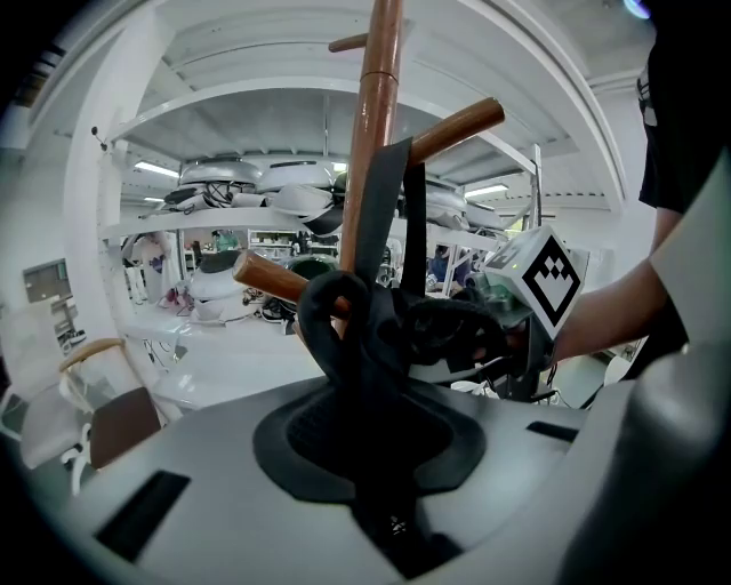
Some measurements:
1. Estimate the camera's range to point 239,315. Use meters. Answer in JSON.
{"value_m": 0.649}
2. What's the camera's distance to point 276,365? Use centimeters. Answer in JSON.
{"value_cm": 50.6}
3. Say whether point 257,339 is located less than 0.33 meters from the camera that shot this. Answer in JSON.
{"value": false}
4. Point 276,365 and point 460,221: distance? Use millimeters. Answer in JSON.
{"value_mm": 800}
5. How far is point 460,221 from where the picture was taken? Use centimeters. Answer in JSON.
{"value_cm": 54.3}
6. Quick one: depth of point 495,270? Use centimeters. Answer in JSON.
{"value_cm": 12.9}
